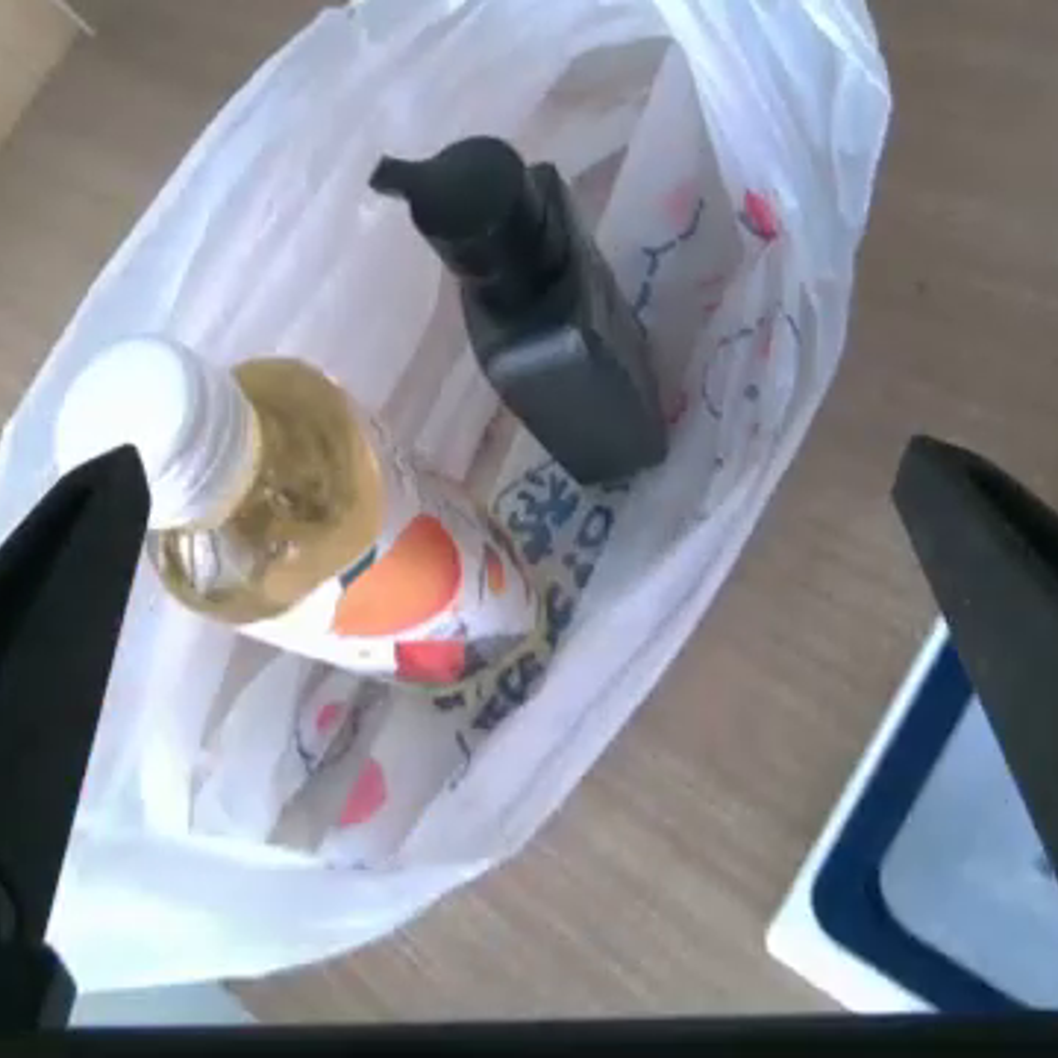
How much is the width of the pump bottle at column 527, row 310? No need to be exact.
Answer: about 44 millimetres
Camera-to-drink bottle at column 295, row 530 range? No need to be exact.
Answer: about 220 millimetres
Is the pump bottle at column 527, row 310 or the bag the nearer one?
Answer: the pump bottle
